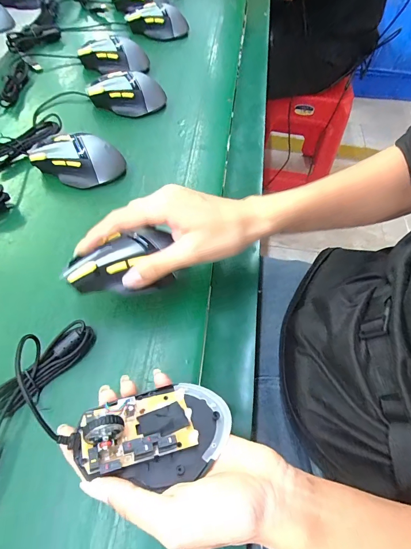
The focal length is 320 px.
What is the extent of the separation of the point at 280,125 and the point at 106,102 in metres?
0.84

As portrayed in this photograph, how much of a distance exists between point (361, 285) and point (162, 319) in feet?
0.76

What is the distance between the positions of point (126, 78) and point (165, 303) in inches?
13.69

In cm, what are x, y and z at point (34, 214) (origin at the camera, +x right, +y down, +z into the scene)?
(-21.2, -7.4, 39.8)

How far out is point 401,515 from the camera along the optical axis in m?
0.23

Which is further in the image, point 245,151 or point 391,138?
point 391,138

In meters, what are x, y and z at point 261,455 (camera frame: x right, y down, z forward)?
(0.041, 0.132, 0.234)

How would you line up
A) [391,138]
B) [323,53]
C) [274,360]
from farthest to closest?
[391,138], [323,53], [274,360]

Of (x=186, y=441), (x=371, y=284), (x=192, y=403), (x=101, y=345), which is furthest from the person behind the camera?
(x=371, y=284)

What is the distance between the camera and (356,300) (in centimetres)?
35.8

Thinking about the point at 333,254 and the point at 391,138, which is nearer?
the point at 333,254

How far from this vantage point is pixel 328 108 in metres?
1.04

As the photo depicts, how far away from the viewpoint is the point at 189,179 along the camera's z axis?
16.96 inches

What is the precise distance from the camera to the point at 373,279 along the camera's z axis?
370 millimetres

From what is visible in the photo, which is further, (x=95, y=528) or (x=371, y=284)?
(x=371, y=284)

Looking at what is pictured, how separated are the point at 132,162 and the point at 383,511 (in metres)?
0.45

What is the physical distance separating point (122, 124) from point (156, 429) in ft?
1.41

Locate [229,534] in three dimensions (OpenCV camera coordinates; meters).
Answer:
(0.014, 0.150, 0.186)

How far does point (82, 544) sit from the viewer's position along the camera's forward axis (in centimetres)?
23.8

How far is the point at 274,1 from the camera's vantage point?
75.4 centimetres

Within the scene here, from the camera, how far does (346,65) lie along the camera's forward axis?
967 mm

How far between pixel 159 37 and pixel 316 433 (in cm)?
70.2

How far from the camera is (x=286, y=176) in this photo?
124.3cm
